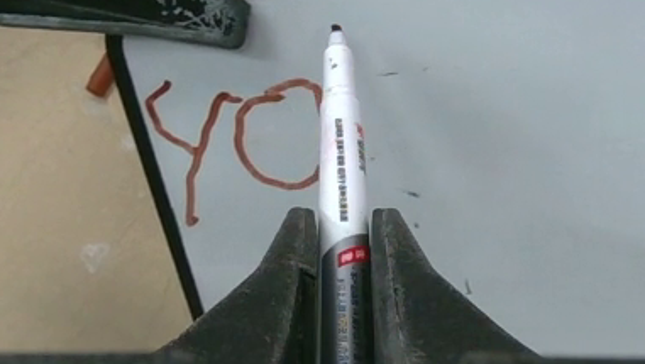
Of the spot at pixel column 276, row 129 and the spot at pixel column 376, row 290, the shallower in depth is the spot at pixel column 376, row 290.
The camera sees the spot at pixel column 307, row 124 at a depth of 24.2 cm.
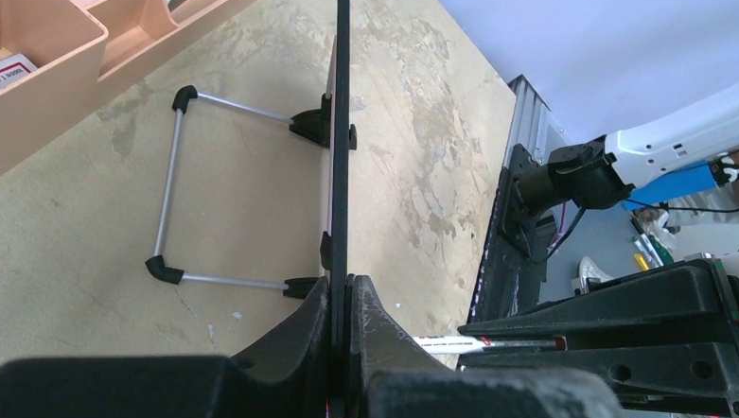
Of the spot at pixel column 519, row 216 and the spot at pixel column 644, row 229, the shallower in depth is the spot at pixel column 519, row 216.
The camera sees the spot at pixel column 119, row 287 at a depth of 26.0 cm.
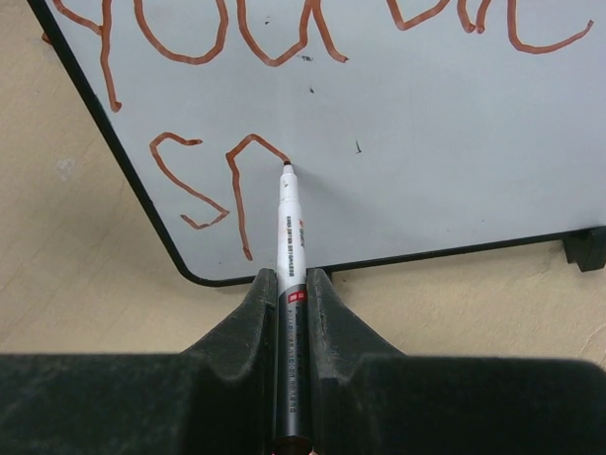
Of the spot at pixel column 481, row 223 and the spot at pixel column 466, row 260, the shallower in depth is the spot at pixel column 481, row 223.
The camera sees the spot at pixel column 297, row 344 at a depth of 8.6 cm.
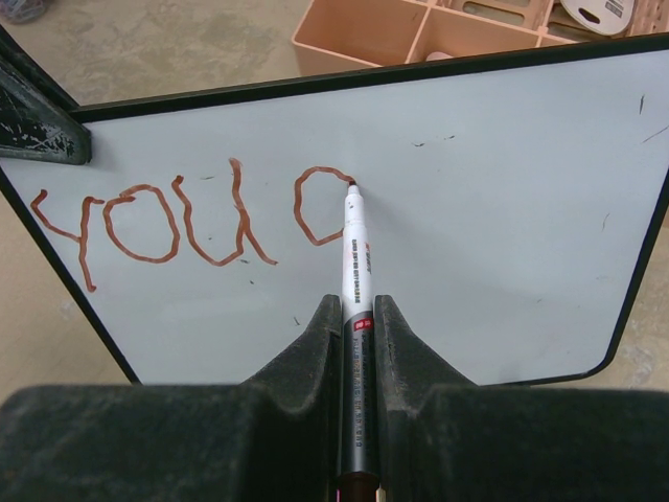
Of the spot at pixel column 362, row 46 and the spot at pixel column 193, row 150, the shallower in depth is the spot at pixel column 193, row 150.
The camera sees the spot at pixel column 574, row 274 at a depth of 23.2 cm.
